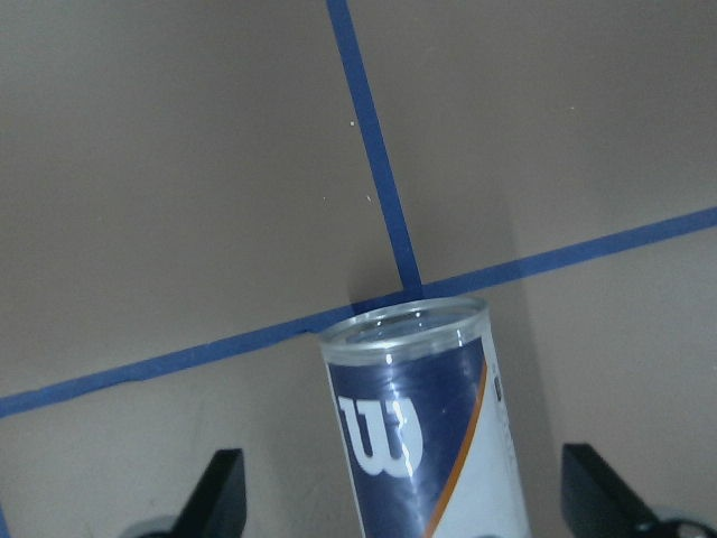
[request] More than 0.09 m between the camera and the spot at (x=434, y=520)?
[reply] yes
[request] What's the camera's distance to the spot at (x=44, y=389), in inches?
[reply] 10.3 in
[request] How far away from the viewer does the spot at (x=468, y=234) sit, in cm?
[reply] 26.6 cm
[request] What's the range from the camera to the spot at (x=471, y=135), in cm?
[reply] 26.4 cm
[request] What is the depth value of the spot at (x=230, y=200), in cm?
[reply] 26.1 cm
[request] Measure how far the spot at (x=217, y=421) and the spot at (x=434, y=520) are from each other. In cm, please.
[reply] 12.2 cm
